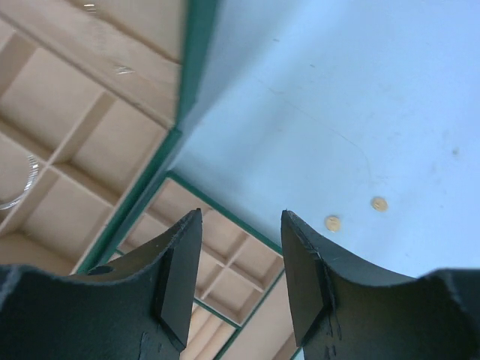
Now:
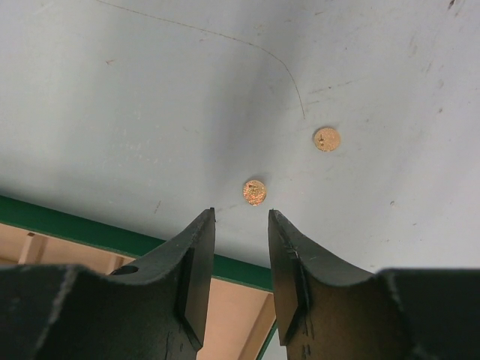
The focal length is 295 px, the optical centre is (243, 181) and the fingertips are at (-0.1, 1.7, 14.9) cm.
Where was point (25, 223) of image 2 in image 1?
[203, 198]
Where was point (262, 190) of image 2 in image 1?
[337, 224]
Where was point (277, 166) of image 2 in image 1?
[348, 212]
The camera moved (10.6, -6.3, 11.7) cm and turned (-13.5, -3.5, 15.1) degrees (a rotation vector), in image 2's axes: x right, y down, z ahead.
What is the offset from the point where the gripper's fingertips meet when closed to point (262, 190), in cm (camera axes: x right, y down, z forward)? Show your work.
Same point in image 1: (337, 224)
Lens distortion: small
Corrected for the turn = (337, 224) rotated by (13.5, 3.5, -15.1) degrees = (356, 126)
Shift in x = 356 - 262 = 94 px
Pixels from centre = 356 - 243 = 113 px
Depth = (focal length · move right - pixels from centre · move ahead) / shift = (295 · 10.6 - 113 · 11.7) / 94 = (3127 - 1322.1) / 94 = 1804.9 / 94 = 19.2 cm
Right of the camera = (x - centre x) · depth / focal length = (262 - 243) · 19.2 / 295 = 1.2 cm
Down from the camera = (y - centre y) · depth / focal length = (190 - 181) · 19.2 / 295 = 0.6 cm
From the fingertips = (right, down, depth) - fingertips = (1.2, 0.6, 19.2) - (-0.1, 1.7, 14.9) = (1.3, -1.1, 4.3) cm
If I closed now, would that point be between the fingertips? no
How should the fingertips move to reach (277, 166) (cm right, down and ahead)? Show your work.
Same point in image 1: (348, 212)
Lens distortion: small
Corrected for the turn = (348, 212) rotated by (13.5, 3.5, -15.1) degrees = (366, 111)
Shift in x = 366 - 277 = 89 px
Pixels from centre = 366 - 243 = 123 px
Depth = (focal length · move right - pixels from centre · move ahead) / shift = (295 · 10.6 - 123 · 11.7) / 89 = (3127 - 1439.1) / 89 = 1687.9 / 89 = 19.0 cm
Right of the camera = (x - centre x) · depth / focal length = (277 - 243) · 19.0 / 295 = 2.2 cm
Down from the camera = (y - centre y) · depth / focal length = (166 - 181) · 19.0 / 295 = -1.0 cm
From the fingertips = (right, down, depth) - fingertips = (2.2, -1.0, 19.0) - (-0.1, 1.7, 14.9) = (2.3, -2.7, 4.1) cm
If I closed now, would that point be between the fingertips? no
